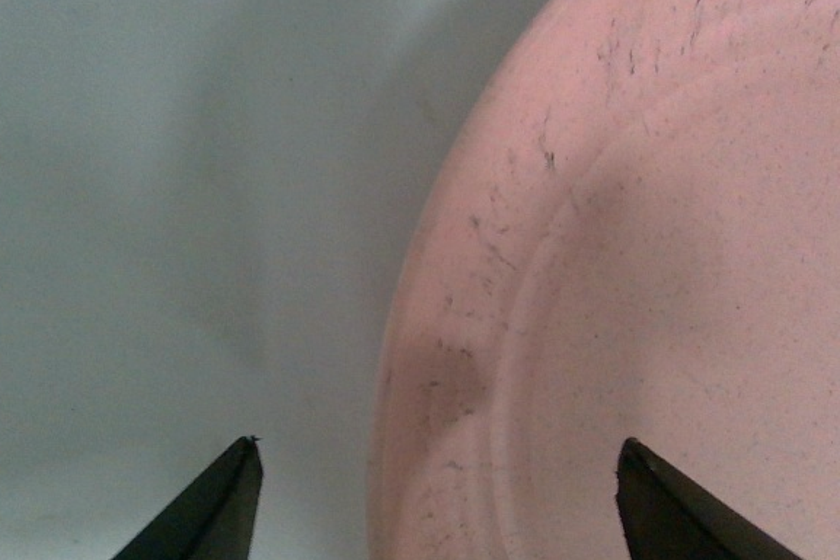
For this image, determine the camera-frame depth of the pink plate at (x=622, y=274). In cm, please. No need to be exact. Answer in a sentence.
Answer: The z-distance from the camera to the pink plate is 12 cm.
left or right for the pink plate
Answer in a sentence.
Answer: In this image, the pink plate sits on the gripper's right.
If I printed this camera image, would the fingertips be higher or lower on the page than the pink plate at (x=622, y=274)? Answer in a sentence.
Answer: The fingertips are lower in the camera image.
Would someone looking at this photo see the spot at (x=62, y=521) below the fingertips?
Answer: Yes.
